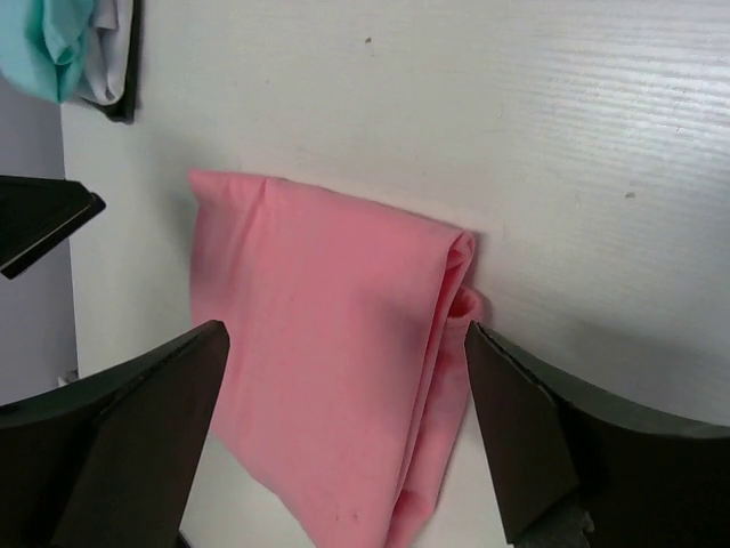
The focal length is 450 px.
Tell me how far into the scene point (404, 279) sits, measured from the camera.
In this image, the depth of point (404, 279) is roughly 217 mm.
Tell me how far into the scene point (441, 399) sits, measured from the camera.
In this image, the depth of point (441, 399) is roughly 231 mm.
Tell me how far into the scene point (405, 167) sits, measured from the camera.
In this image, the depth of point (405, 167) is roughly 234 mm.
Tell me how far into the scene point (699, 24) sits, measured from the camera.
In this image, the depth of point (699, 24) is roughly 148 mm.
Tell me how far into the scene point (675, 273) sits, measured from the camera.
In this image, the depth of point (675, 273) is roughly 164 mm.
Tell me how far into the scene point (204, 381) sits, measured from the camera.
In this image, the depth of point (204, 381) is roughly 127 mm.
